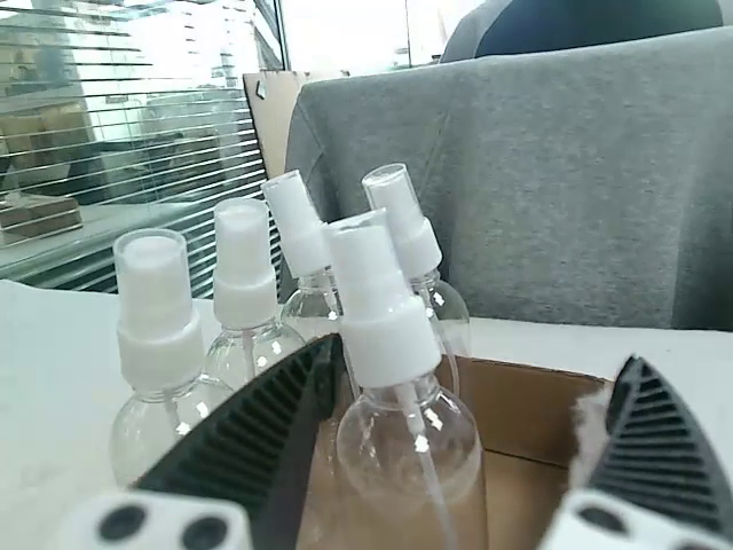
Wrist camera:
Q1. Work out how far the spot at 692,295 is from the camera's viewpoint. In inches, please. Say it as you would aloud.
A1. fifteen inches

Q2. Please compute the straight-line distance between the spot at 692,295 and the spot at 710,238. In inches, please. Say it as you would aloud.
A2. two inches

Q3. In this image, is the spot at 660,254 over 8 inches away from the camera? (Y/N)
A3. Y

Q4. the depth at the spot at 637,83? In inches, please. Say it as you would aloud.
A4. fourteen inches

Q5. how far is the spot at 202,466 from the spot at 660,254 in real life
In inches, please. Say it as you would aloud.
A5. fifteen inches

Q6. Any idea how far the spot at 671,352 is from the spot at 207,306? In inches, please. Say it as you would aloud.
A6. fourteen inches

